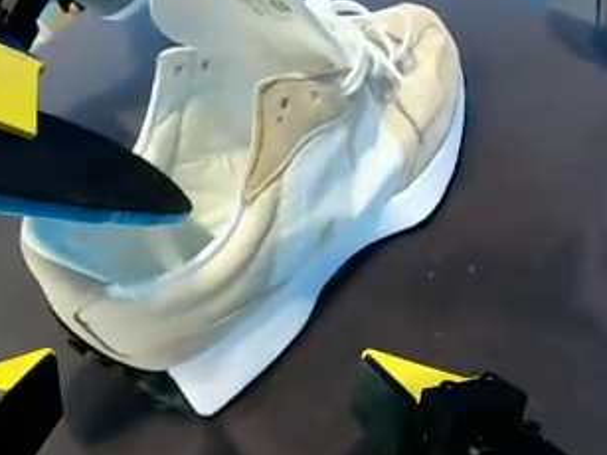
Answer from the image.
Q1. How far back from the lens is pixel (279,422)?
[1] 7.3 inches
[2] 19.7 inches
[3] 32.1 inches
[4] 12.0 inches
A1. [1] 7.3 inches

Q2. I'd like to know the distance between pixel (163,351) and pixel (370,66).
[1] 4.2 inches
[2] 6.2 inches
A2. [2] 6.2 inches

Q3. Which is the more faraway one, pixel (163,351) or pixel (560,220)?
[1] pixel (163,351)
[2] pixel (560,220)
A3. [2] pixel (560,220)

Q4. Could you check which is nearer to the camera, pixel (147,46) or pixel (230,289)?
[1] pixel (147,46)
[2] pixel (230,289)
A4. [2] pixel (230,289)

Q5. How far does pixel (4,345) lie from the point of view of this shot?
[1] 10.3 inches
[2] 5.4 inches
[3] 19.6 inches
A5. [1] 10.3 inches

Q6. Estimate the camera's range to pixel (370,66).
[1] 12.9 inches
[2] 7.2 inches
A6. [2] 7.2 inches

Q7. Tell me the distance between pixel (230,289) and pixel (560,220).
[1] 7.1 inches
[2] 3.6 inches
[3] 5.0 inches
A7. [1] 7.1 inches

